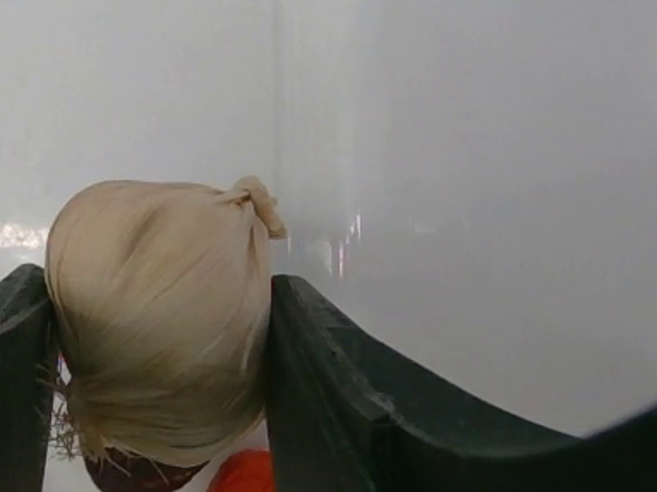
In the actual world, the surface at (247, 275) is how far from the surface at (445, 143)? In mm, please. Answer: 127
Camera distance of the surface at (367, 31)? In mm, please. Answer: 280
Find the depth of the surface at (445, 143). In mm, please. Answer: 236
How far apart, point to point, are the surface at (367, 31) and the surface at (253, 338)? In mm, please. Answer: 184
